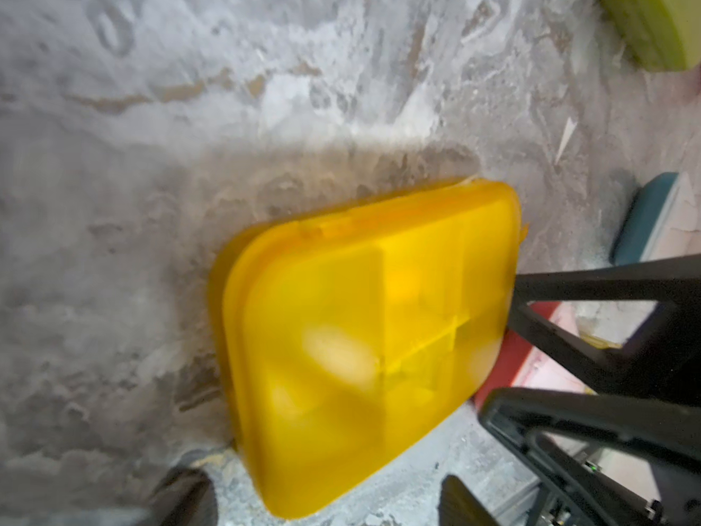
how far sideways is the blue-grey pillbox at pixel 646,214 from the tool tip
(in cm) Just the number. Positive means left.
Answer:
-20.7
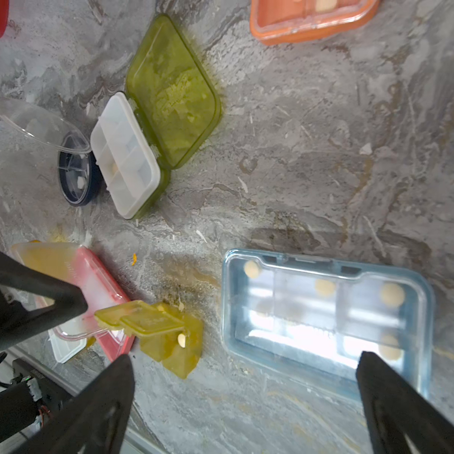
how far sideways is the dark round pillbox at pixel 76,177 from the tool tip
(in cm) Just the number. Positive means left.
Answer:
18.3
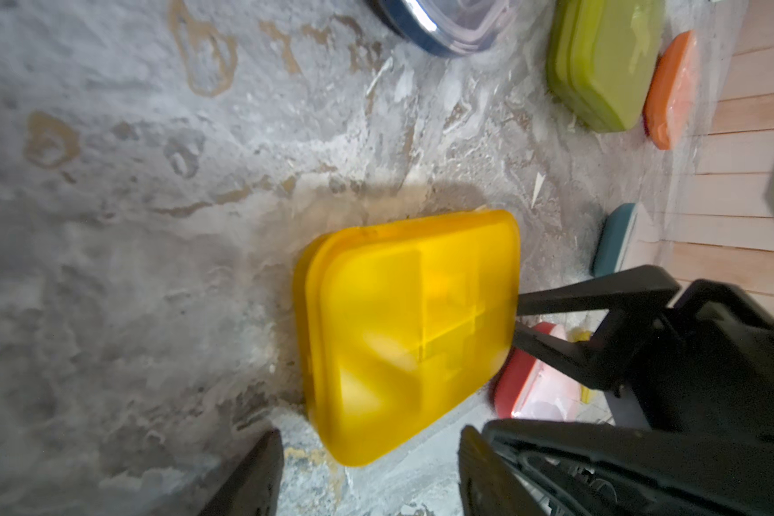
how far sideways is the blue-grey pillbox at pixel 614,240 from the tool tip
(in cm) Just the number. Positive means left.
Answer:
-19.9
